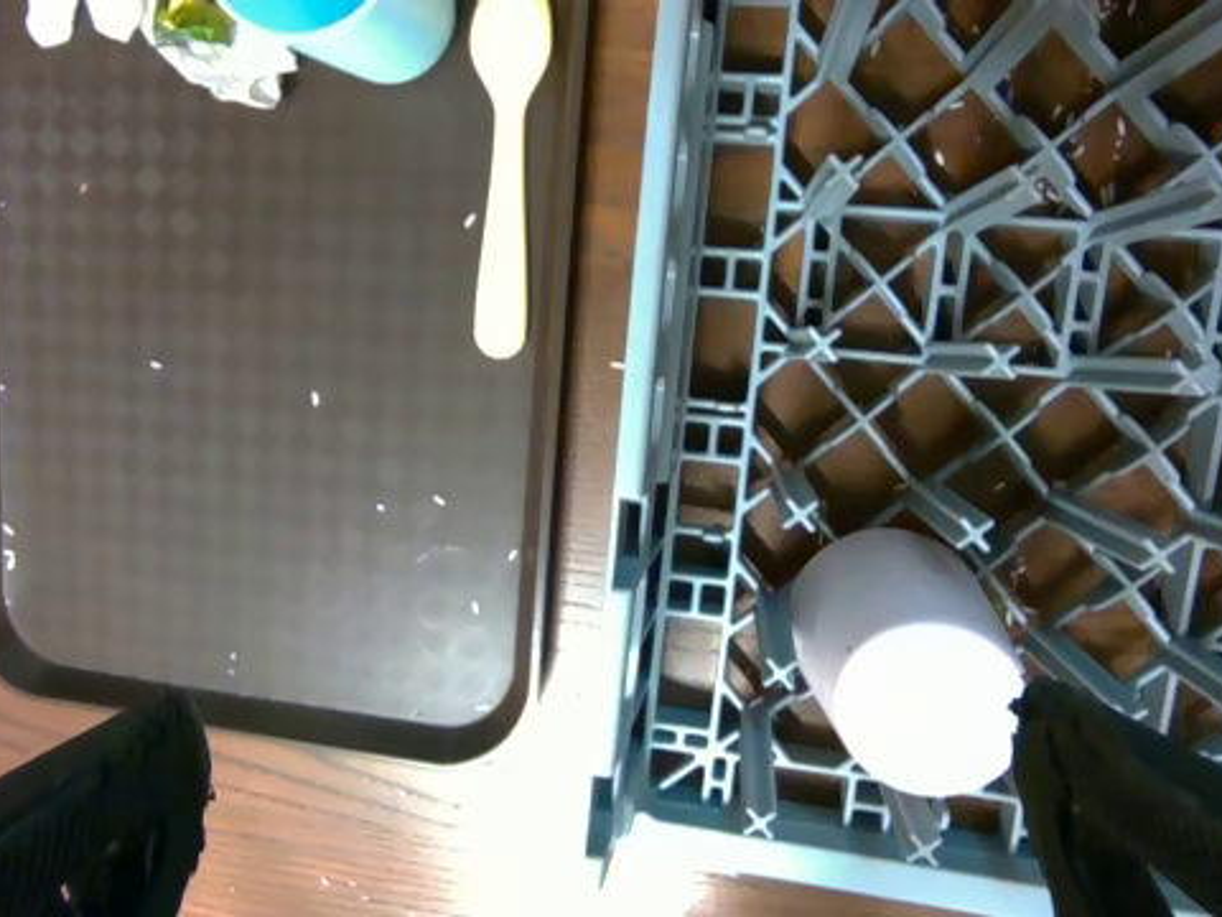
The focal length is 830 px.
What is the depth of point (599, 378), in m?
0.357
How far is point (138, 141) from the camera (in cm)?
37.8
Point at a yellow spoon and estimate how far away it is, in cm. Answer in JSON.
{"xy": [525, 47], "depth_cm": 33.8}
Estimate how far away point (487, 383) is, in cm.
36.5
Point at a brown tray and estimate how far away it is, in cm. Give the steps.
Location: (258, 457)
Opposite edges: (264, 113), (264, 732)
Size in pixels = 732 − 113 = 619 px
Physical size ≈ 29.1 cm
Distance from the camera = focal length × physical size ÷ size in pixels = 830 × 29.1 ÷ 619 = 39.0 cm
